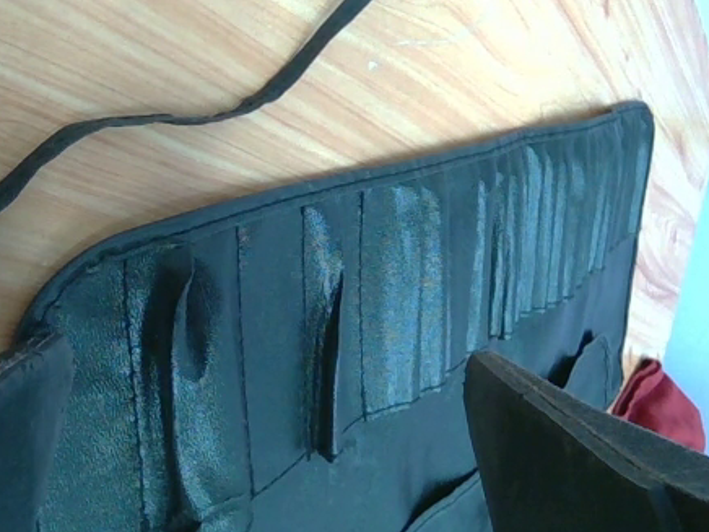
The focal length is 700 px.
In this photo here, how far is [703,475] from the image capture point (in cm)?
8.8

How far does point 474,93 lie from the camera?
11.12 inches

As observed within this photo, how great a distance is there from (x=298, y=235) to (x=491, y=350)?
0.157 m

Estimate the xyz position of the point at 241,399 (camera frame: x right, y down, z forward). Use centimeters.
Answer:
(-3.2, 3.7, 19.2)

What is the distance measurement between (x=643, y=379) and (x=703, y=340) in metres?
0.185

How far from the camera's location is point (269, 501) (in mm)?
212

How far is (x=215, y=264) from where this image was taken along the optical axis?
0.175 meters

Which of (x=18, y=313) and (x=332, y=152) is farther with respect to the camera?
(x=332, y=152)

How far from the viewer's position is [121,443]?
0.160 meters

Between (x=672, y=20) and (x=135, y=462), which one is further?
(x=672, y=20)

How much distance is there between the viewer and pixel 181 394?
0.172 meters

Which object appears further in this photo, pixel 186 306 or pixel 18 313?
pixel 186 306

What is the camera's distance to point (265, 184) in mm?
191

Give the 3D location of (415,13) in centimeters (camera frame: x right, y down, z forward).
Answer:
(1.9, -8.4, 23.8)

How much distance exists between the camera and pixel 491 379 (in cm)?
13.6

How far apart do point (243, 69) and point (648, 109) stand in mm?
369

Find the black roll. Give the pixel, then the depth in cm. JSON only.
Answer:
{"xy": [408, 280], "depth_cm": 25.7}

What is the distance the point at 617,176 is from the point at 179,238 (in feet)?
1.132
